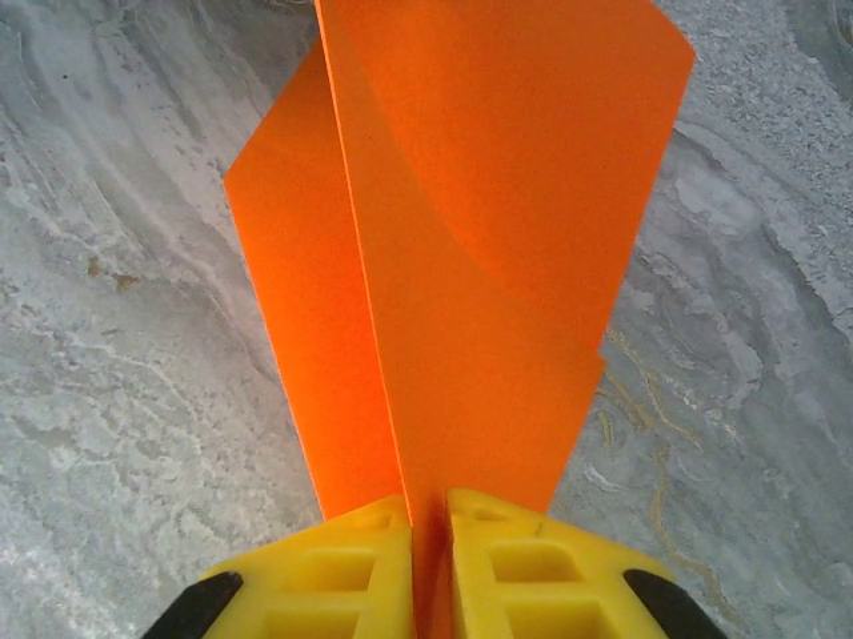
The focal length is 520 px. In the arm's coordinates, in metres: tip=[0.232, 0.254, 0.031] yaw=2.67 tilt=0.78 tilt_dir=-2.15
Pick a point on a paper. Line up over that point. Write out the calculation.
Paper: at (493, 240)
Going straight down, the gripper lands at: (434, 516)
Gap right in the picture: about 0.017 m
Gap up in the picture: about 0.063 m
Picture right, in the arm's axes = (cos(yaw), sin(yaw)) = (cos(2.67), sin(2.67)) = (-0.891, 0.454)
Picture up, in the arm's axes = (-sin(yaw), cos(yaw)) = (-0.454, -0.891)
Move = gap right * picture right + gap up * picture up = 0.017 * (-0.891, 0.454) + 0.063 * (-0.454, -0.891) = (-0.044, -0.048) m
New position = tip + move = (0.232, 0.254) + (-0.044, -0.048) = (0.188, 0.206) m
Length of the move = sqrt((-0.044)^2 + (-0.048)^2) = 0.065 m
Lined up already (within 0.02 m)? 0.065 >= 0.02, so no
